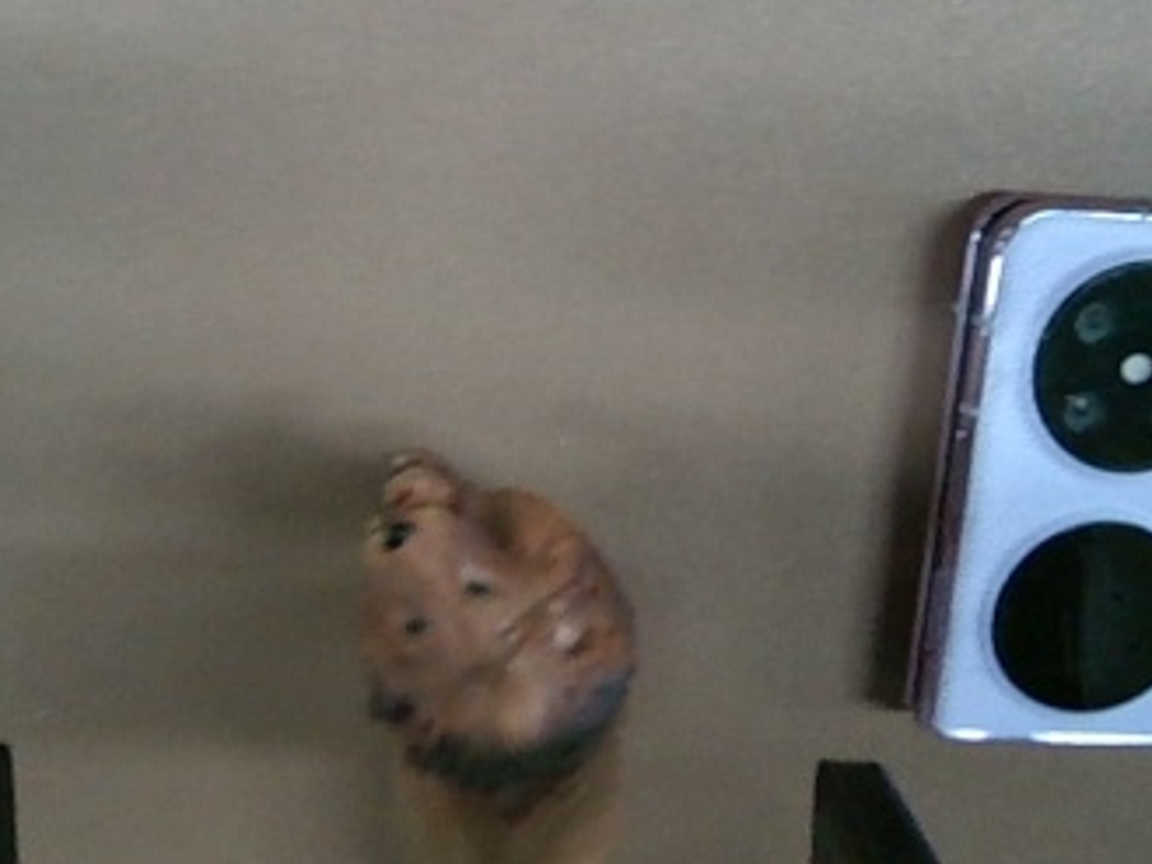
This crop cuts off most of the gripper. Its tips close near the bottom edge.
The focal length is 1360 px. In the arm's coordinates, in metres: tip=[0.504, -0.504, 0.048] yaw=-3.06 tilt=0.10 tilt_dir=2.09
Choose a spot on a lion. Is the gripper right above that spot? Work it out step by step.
Lion: at (498, 750)
Going straight down, the gripper lands at: (419, 749)
Gap right in the image ≈ 0.010 m
Gap up in the image ≈ 0.001 m
Image right, in the arm's axes = (cos(yaw), sin(yaw)) = (cos(-3.06), sin(-3.06)) = (-0.997, -0.082)
Image up, in the arm's axes = (-sin(yaw), cos(yaw)) = (0.082, -0.997)
Move = gap right × image right + gap up × image up = 0.010 × (-0.997, -0.082) + 0.001 × (0.082, -0.997) = (-0.010, -0.002) m
Target = tip + move = (0.504, -0.504) + (-0.010, -0.002) = (0.494, -0.506) m
Length of the move = √((-0.010)² + (-0.002)²) = 0.010 m
Lined up (within 0.02 m)? 0.010 < 0.02, so yes
